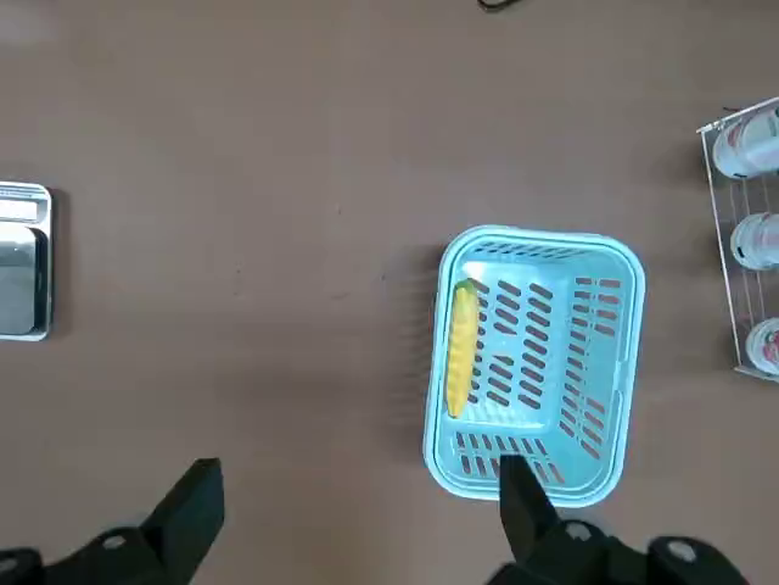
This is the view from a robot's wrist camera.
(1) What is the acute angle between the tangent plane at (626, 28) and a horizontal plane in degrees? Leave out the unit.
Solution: 0
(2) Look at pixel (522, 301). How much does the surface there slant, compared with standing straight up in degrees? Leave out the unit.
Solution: 89
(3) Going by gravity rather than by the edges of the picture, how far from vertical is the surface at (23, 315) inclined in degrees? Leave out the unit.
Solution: 84
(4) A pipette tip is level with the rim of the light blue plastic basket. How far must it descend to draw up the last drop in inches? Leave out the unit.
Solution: 5.9
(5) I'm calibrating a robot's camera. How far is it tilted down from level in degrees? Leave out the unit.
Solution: 87
